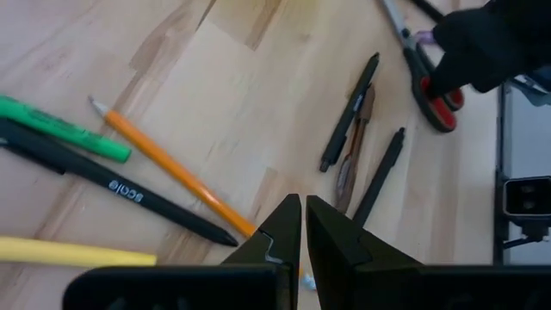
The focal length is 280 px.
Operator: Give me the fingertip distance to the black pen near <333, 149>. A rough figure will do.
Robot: Approx. 12 centimetres.
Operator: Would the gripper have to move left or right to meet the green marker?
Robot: Left.
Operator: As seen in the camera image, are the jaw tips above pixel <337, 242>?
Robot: Yes.
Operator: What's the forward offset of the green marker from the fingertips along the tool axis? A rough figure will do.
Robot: Approx. 4 centimetres.
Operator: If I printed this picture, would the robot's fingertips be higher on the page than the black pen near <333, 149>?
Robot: No.
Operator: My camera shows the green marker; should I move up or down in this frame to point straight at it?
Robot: Up.
